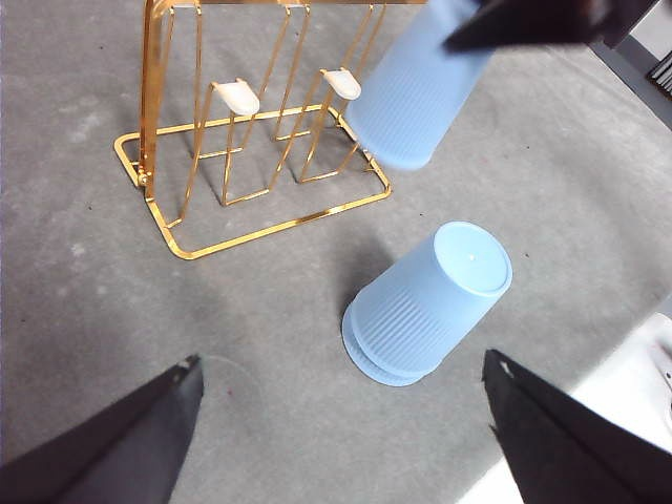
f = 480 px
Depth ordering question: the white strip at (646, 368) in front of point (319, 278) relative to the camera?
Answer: No.
